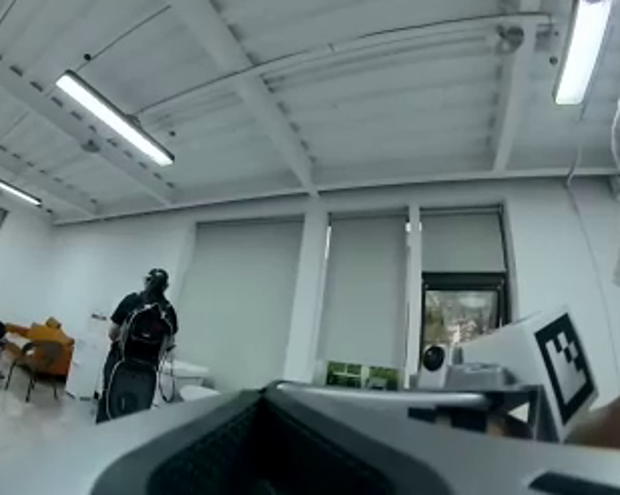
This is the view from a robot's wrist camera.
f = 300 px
What's the depth of the surface at column 71, row 65 in this frame in centimetres?
Answer: 175 cm.
What's the depth of the surface at column 484, row 135 in this frame in centimetres?
Answer: 239 cm.
What's the depth of the surface at column 255, row 121 in this frame in centimetres?
Answer: 248 cm.
What's the depth of the surface at column 482, row 217 in this frame in centimetres?
Answer: 278 cm.
What's the depth of the surface at column 63, row 263 in this frame in centimetres?
Answer: 453 cm.
What's the depth of the surface at column 175, row 173 in this frame in centimetres?
Answer: 335 cm.
How far from the surface at column 484, row 135 is the surface at column 175, row 173 in centimetres?
Answer: 326 cm.
Give me the depth of the surface at column 85, row 141. Report lengths in centimetres.
Answer: 234 cm.
